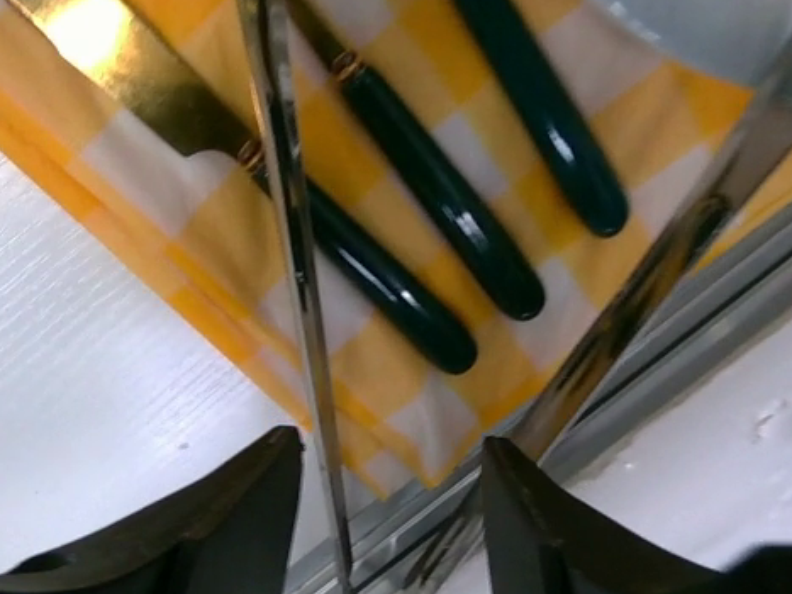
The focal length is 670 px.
> Should a rope on the white plate at (x=721, y=16) be pulled rightwards to centre it in the frame?
No.
> Panning which way, right or left, would carry the yellow checked cloth at (x=185, y=221) out of view before it ever reaches the centre?
Right.
